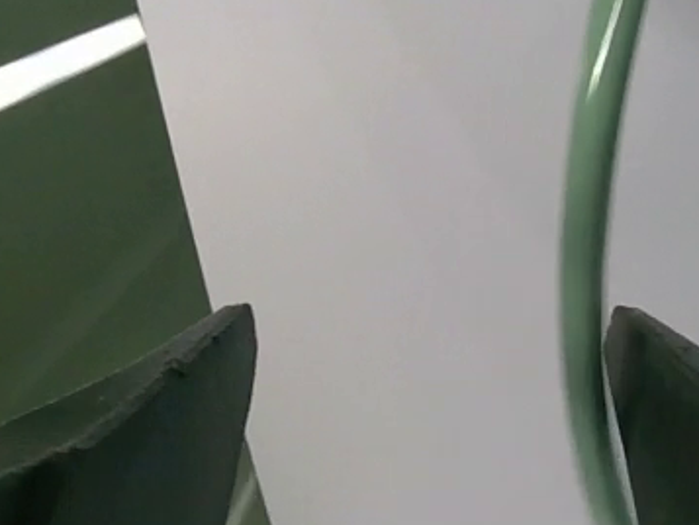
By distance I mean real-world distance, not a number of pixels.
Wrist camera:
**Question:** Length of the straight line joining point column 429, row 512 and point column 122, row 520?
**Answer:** around 89.2 centimeters

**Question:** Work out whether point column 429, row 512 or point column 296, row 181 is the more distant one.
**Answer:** point column 429, row 512

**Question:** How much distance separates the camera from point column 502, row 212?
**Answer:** around 72.0 centimeters

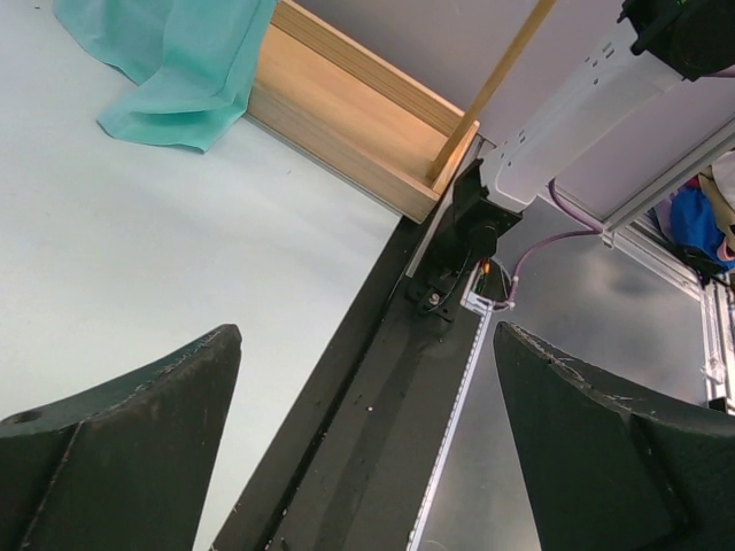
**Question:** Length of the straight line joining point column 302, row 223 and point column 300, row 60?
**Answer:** around 34.4 centimeters

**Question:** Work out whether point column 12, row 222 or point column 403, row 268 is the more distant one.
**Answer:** point column 403, row 268

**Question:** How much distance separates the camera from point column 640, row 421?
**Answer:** around 7.0 centimeters

